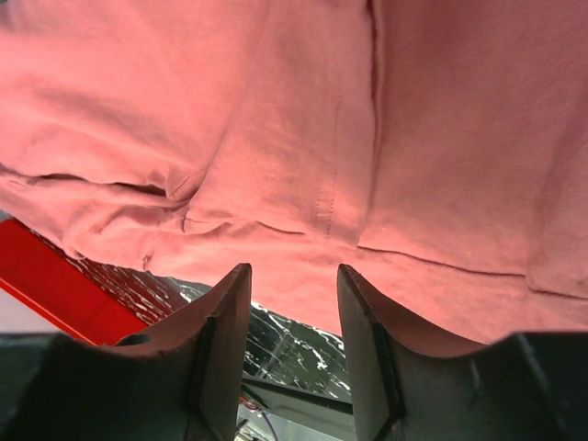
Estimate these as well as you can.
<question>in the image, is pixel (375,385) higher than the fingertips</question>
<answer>no</answer>
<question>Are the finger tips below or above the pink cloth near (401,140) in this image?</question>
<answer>below</answer>
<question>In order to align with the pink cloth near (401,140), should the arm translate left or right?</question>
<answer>right</answer>
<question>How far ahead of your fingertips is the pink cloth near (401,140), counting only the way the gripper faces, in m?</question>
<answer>0.02</answer>
